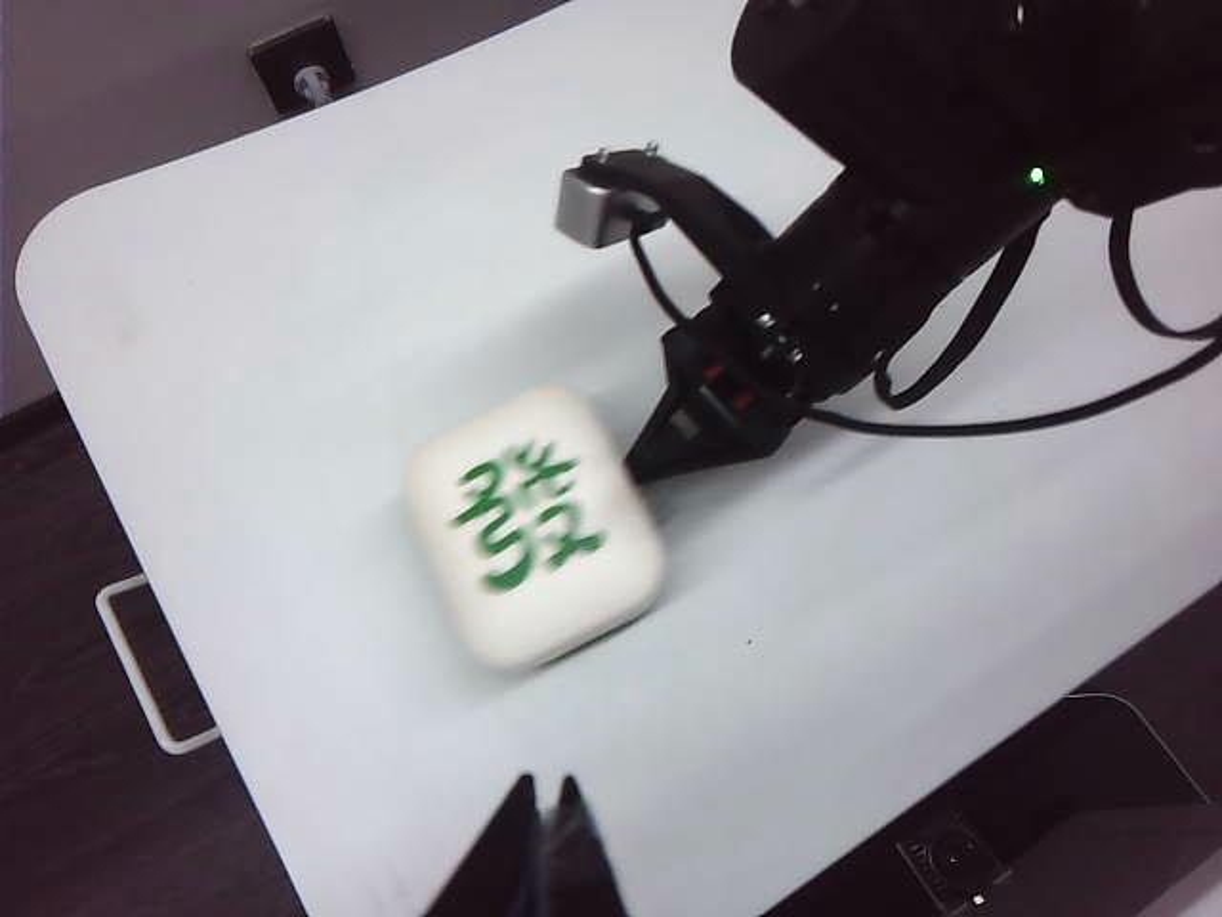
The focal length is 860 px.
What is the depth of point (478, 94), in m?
0.469
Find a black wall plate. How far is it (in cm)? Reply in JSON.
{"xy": [302, 63], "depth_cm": 84.2}
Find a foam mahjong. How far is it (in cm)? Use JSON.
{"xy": [537, 522], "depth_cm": 33.6}
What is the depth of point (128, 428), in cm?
40.8
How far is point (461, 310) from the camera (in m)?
0.430
